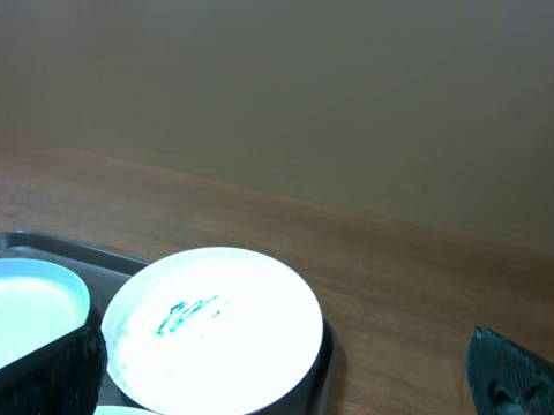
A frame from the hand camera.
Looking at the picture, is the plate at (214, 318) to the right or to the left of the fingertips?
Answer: left
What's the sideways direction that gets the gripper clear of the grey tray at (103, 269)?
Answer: right
